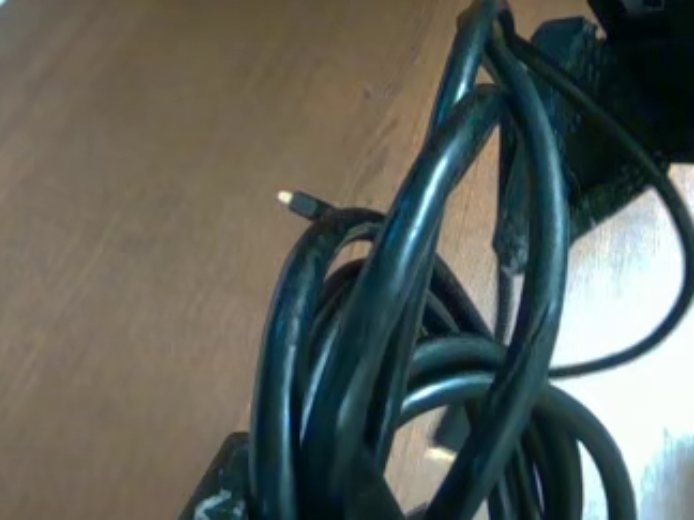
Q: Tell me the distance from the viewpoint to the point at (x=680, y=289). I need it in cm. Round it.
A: Depth: 53 cm.
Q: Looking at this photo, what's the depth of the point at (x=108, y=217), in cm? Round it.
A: About 53 cm.
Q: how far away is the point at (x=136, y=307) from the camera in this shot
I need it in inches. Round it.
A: I'd say 19 in.
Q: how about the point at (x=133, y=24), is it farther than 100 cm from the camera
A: no
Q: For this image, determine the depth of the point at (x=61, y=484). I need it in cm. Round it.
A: Roughly 41 cm.
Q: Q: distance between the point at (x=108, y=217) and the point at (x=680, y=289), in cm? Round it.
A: Roughly 43 cm.
